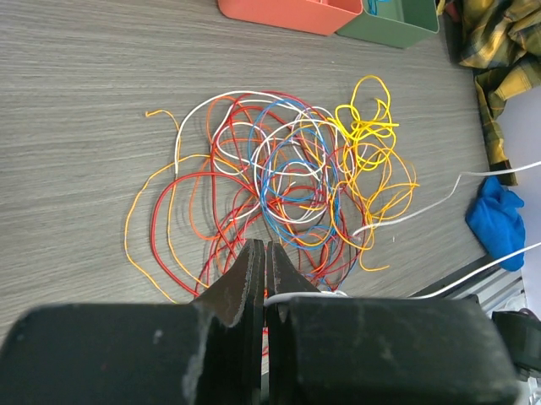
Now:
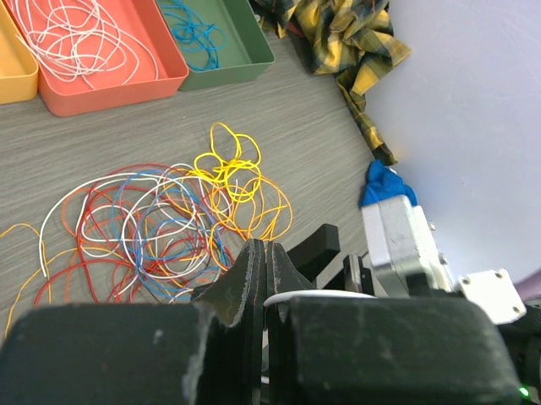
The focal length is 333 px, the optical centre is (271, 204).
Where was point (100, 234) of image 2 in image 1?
[234, 150]
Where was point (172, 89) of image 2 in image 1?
[334, 26]
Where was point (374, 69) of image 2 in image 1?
[529, 75]
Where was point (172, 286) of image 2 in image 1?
[286, 230]
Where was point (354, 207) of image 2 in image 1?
[461, 217]
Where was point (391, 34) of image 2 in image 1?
out of view
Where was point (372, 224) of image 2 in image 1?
moved
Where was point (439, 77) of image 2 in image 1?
out of view
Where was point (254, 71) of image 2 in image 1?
[412, 37]
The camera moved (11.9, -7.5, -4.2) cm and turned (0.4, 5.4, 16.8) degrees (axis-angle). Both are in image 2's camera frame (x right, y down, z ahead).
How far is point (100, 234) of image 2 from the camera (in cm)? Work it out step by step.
Same point in image 1: (234, 150)
Lens distortion: small
Without the rotation = (234, 150) rotated by (-0.4, -5.4, -16.8) degrees = (188, 169)
Shift in x = 188 − 100 = 88 px
Pixels from centre = 188 − 271 = -83 px
Depth = (focal length × move right − pixels from centre × move ahead) / shift = (333 × 11.9 − (-83) × (-4.2)) / 88 = (3962.7 − 348.6) / 88 = 3614.1 / 88 = 41.1 cm
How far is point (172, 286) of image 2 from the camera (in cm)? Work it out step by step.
Same point in image 1: (286, 230)
Lens distortion: small
Without the rotation = (286, 230) rotated by (-0.4, -5.4, -16.8) degrees = (262, 231)
Shift in x = 262 − 172 = 90 px
Pixels from centre = 262 − 271 = -9 px
Depth = (focal length × move right − pixels from centre × move ahead) / shift = (333 × 11.9 − (-9) × (-4.2)) / 90 = (3962.7 − 37.8) / 90 = 3924.9 / 90 = 43.6 cm
